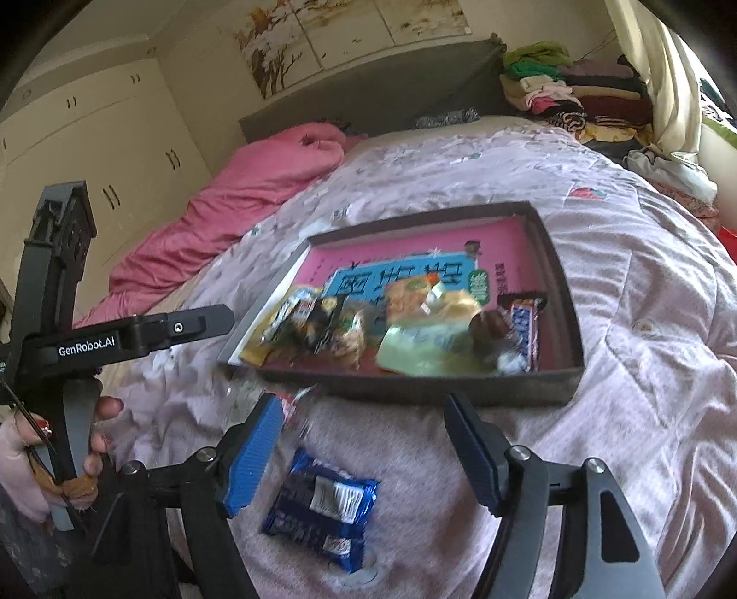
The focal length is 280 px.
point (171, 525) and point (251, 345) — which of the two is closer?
point (171, 525)

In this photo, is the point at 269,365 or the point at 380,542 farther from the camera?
the point at 269,365

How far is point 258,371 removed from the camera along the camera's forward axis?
0.218 metres

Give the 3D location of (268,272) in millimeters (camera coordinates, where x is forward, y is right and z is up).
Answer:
(405, -146, 76)

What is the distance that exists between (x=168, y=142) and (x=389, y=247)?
9.701ft

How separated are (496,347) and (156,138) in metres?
3.111

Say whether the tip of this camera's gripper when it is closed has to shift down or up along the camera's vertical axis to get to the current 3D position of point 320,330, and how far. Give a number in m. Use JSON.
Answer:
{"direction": "up", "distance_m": 0.031}

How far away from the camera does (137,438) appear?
0.242 metres

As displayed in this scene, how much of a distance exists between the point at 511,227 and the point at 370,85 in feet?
6.551

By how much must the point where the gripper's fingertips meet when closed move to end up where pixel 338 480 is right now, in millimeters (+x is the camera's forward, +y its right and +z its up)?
(17, -17, -56)

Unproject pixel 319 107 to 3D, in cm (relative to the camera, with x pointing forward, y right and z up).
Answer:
(167.4, -34.4, 163.7)

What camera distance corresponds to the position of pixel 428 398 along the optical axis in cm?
17.4

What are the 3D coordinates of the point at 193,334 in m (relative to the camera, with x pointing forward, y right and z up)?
(0.141, -0.099, -0.007)

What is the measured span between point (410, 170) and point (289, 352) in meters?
0.570

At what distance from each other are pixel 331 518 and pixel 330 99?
7.654 ft

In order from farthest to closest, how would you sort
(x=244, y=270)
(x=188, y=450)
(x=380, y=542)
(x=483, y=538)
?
1. (x=244, y=270)
2. (x=188, y=450)
3. (x=380, y=542)
4. (x=483, y=538)

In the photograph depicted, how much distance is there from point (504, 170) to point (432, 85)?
1569mm

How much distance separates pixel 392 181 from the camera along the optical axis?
1.863ft

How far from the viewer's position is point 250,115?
5.983 ft

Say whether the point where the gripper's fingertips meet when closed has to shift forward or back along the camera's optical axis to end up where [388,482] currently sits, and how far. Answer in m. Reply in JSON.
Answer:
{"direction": "forward", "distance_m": 0.025}

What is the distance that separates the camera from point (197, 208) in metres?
0.656

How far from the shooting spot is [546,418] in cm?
13.8

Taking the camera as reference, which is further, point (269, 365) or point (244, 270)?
point (244, 270)

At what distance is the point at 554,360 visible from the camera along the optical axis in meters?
0.158

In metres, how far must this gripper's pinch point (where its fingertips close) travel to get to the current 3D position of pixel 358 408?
0.072

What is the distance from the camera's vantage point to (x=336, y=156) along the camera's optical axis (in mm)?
975

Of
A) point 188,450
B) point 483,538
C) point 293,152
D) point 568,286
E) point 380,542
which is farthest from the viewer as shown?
point 293,152
